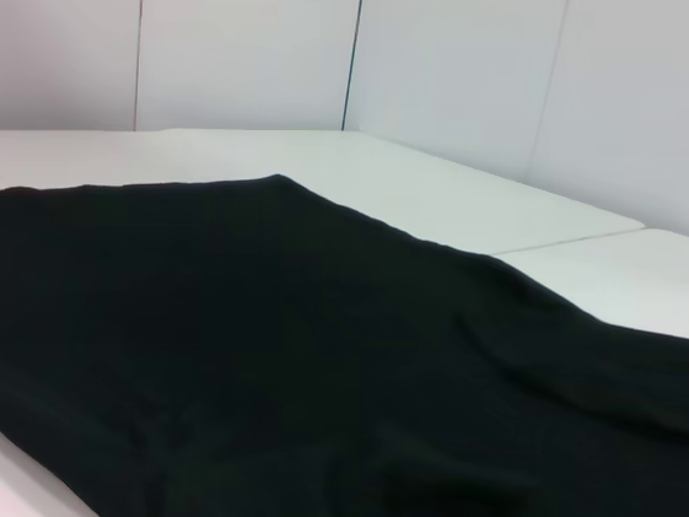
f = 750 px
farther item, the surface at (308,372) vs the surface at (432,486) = The surface at (308,372).
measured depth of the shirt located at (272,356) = 46.8cm.
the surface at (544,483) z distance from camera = 37.8cm.
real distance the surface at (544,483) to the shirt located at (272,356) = 17.9cm.
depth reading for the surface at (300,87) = 127.4cm.
